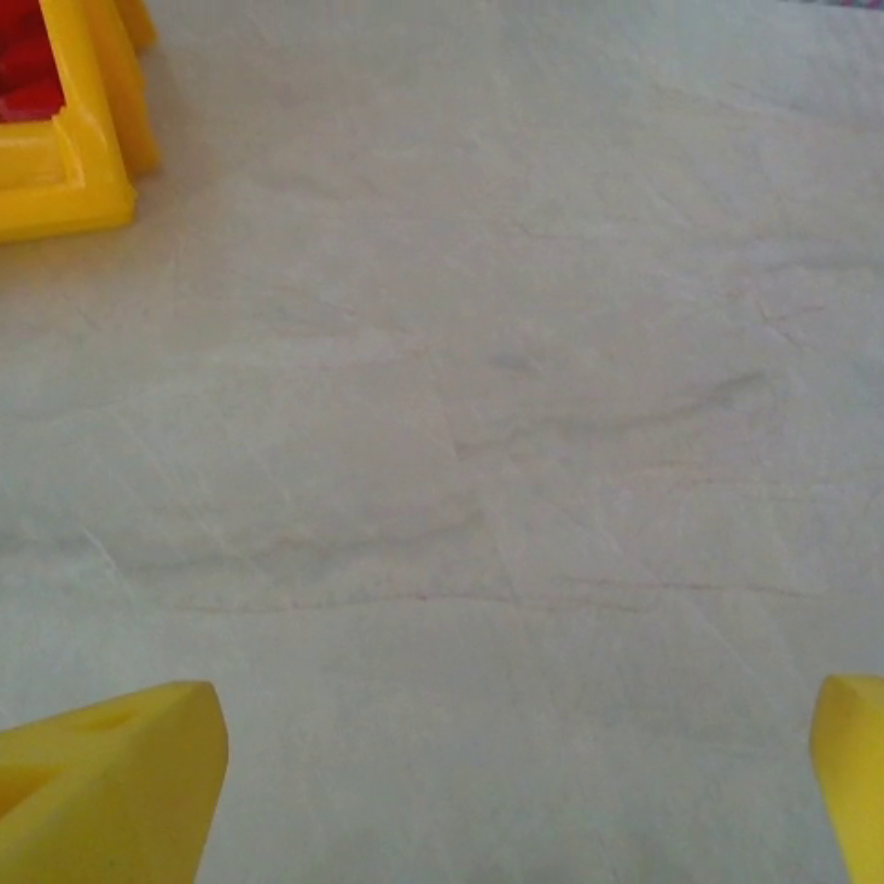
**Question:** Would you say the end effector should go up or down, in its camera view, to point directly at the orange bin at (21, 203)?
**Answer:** Up

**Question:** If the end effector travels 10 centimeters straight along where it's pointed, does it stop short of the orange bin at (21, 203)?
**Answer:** Yes

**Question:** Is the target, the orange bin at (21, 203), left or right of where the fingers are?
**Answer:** Left

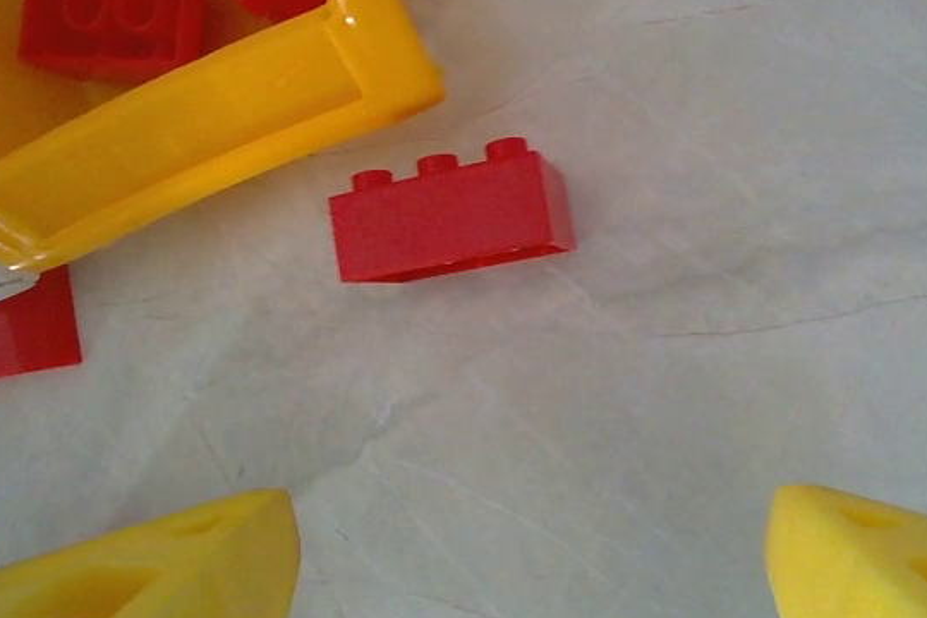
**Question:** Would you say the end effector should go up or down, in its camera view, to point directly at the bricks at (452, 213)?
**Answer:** Up

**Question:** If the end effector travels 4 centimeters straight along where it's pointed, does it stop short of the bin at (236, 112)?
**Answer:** Yes

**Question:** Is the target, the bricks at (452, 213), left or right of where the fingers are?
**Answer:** Left

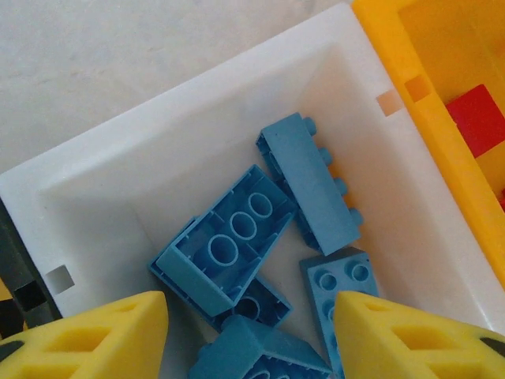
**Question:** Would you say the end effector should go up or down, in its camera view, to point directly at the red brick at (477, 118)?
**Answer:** Up

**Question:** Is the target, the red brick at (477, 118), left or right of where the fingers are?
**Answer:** Right

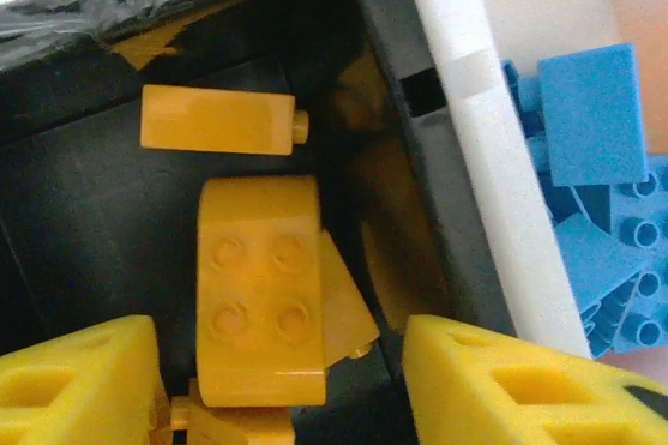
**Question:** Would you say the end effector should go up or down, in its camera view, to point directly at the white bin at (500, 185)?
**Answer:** Up

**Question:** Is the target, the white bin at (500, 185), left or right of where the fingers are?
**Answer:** Right

